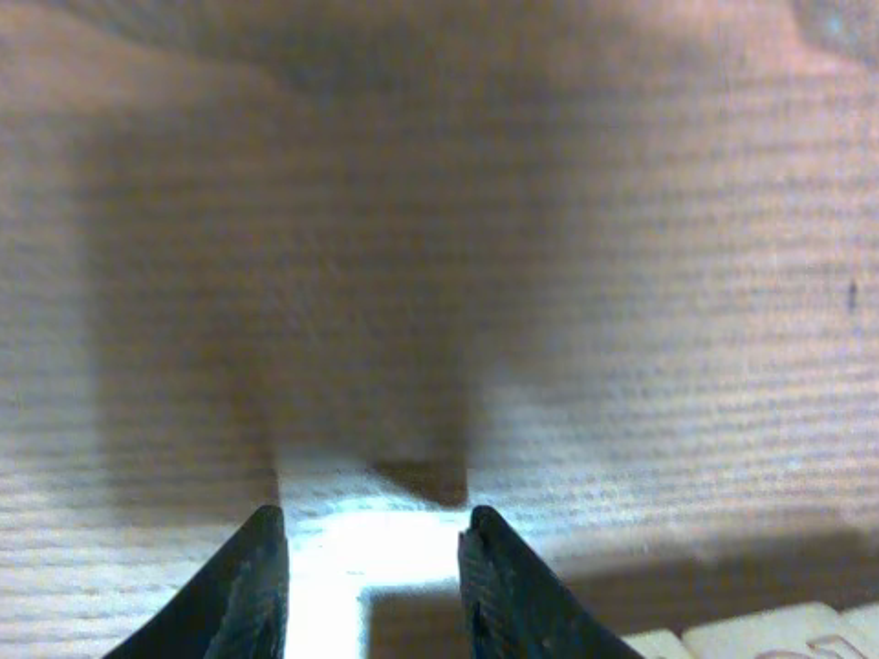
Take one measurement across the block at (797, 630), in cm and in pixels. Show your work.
Real size ≈ 3.0 cm
Edges: (689, 630), (856, 630)
Apparent size = 856 - 689 = 167 px
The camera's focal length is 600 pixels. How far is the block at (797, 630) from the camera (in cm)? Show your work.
Depth = focal length · real size / apparent size = 600 · 3.0 / 167 = 10.8 cm
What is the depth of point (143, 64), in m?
0.09
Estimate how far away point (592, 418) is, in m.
0.10
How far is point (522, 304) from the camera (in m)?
0.10
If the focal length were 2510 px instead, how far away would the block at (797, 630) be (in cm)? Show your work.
Depth = focal length · real size / apparent size = 2510 · 3.0 / 167 = 45.1 cm
